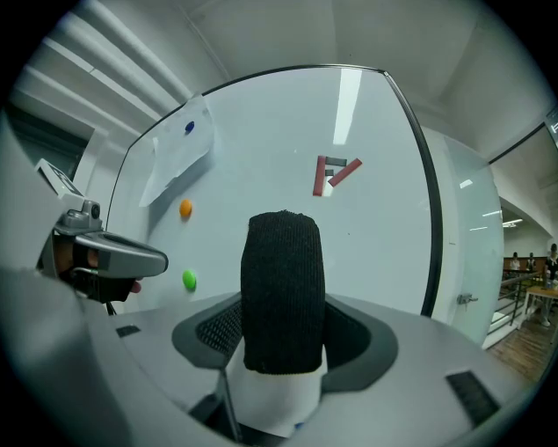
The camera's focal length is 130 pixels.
Is the spot at (224, 243) at less than 35cm from the camera?
Yes.
Is the spot at (286, 150) at less than 8cm from the camera?
No.
Is the spot at (173, 151) at less than 10cm from the camera?
No.
Is the eraser at (283, 289) at less than 5cm from the camera?
No.
Is the spot at (292, 321) at less than 10cm from the camera?
Yes.
Is the spot at (238, 135) at less than 9cm from the camera?
No.
Which is closest to the camera between the spot at (214, 208) and the spot at (357, 327)?
The spot at (357, 327).
